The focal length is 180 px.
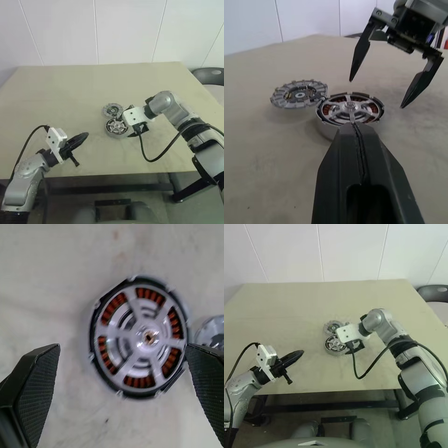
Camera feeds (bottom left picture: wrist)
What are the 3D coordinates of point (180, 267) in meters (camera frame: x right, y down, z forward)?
(0.069, -0.070, 0.188)

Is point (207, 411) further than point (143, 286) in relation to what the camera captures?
No

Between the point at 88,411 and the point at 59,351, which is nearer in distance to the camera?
the point at 59,351

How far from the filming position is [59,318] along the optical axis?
0.450ft

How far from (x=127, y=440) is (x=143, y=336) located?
9.6cm

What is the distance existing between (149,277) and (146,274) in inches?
1.07

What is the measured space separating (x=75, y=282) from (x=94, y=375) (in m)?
0.075

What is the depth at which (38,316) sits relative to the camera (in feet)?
0.430

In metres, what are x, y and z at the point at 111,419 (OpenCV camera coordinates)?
(-0.001, 0.071, 0.156)

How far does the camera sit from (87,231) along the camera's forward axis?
5.72 inches

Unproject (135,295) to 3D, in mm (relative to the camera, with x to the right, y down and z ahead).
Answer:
(18, -31, 141)

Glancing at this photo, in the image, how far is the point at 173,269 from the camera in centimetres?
18.4

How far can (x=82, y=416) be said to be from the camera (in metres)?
0.145

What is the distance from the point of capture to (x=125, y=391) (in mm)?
136

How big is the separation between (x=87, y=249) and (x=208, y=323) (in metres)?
0.126

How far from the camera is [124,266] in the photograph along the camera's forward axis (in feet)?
0.528

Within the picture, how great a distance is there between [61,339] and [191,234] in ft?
0.571

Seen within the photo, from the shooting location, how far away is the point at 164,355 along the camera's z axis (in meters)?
0.150

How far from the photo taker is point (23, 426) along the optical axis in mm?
59

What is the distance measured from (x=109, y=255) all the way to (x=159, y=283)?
48 mm
